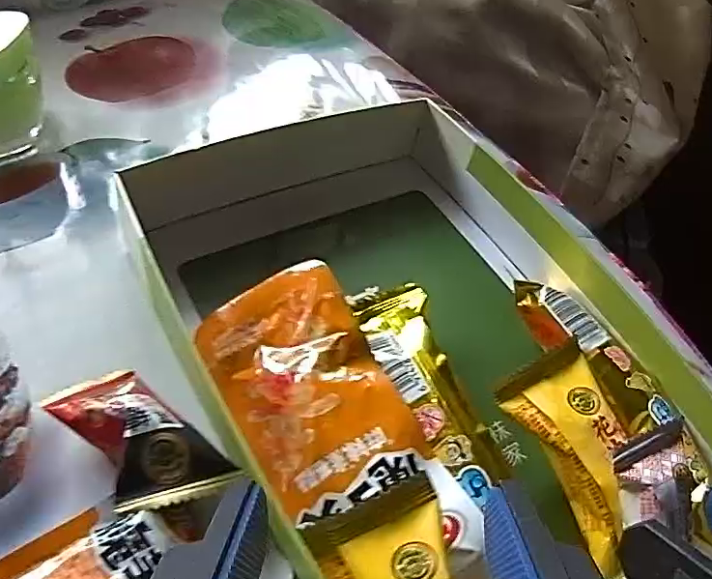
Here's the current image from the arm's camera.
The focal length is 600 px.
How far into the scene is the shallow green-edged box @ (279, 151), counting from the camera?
approx. 244 mm
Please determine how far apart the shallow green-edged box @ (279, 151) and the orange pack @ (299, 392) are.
approx. 111 mm
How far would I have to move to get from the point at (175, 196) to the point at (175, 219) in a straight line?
approx. 12 mm
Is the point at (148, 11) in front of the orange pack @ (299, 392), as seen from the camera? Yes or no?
no
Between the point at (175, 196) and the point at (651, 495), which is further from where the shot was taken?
the point at (175, 196)
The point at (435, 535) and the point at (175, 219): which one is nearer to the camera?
the point at (435, 535)
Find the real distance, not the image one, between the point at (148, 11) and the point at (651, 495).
approx. 425 mm
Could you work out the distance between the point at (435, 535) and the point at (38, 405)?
approx. 138 mm
